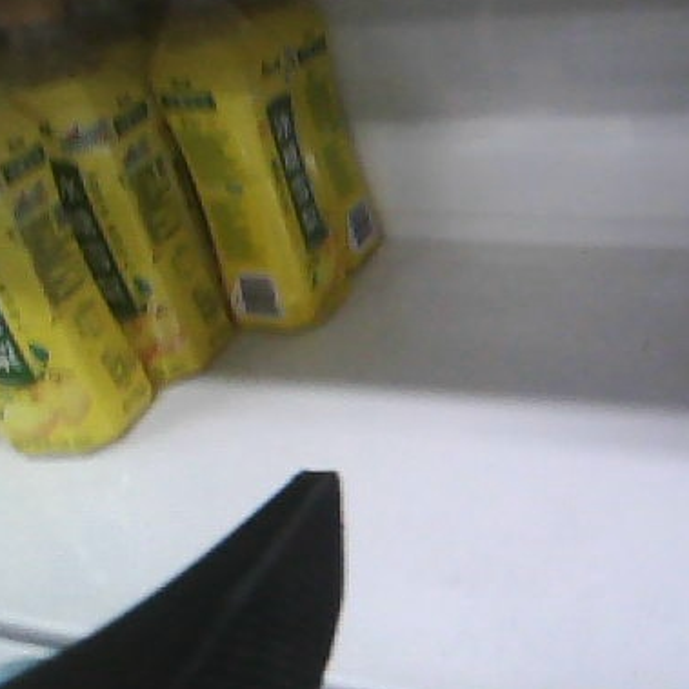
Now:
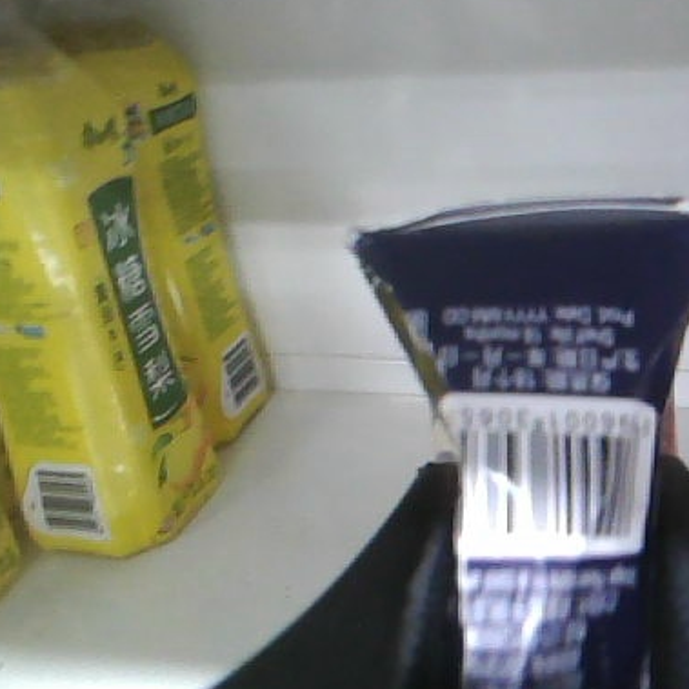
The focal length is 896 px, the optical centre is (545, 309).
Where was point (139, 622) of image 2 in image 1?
[308, 369]
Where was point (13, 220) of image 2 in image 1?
[224, 122]
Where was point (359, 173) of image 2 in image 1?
[435, 83]
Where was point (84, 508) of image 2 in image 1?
[268, 299]
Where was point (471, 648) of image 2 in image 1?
moved
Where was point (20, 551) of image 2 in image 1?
[230, 326]
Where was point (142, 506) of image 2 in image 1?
[303, 299]
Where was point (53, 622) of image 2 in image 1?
[257, 369]
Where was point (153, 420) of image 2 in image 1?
[308, 248]
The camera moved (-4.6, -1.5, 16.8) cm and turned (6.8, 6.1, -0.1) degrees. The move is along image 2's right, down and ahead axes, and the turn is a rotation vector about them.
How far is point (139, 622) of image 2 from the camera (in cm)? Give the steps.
In image 1: (308, 369)
Lens distortion: small
With the camera's turn undone = (308, 369) rotated by (-6.8, -6.1, 0.1) degrees = (198, 481)
Shift in y = 481 - 622 = -141 px
Pixels from centre = 481 - 309 = 172 px
Depth = (focal length × move down - pixels from centre × move ahead) / shift = (896 × (-1.5) - 172 × 16.8) / (-141) = (-1344 - 2889.6) / (-141) = -4233.6 / (-141) = 30.0 cm
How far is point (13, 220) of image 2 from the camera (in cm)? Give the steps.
In image 1: (224, 122)
Lens distortion: small
With the camera's turn undone = (224, 122) rotated by (-6.8, -6.1, 0.1) degrees = (119, 224)
Shift in x = 119 - 13 = 106 px
Pixels from centre = 119 - 545 = -426 px
Depth = (focal length × move right - pixels from centre × move ahead) / shift = (896 × (-4.6) - (-426) × 16.8) / 106 = (-4121.6 - (-7156.8)) / 106 = 3035.2 / 106 = 28.6 cm
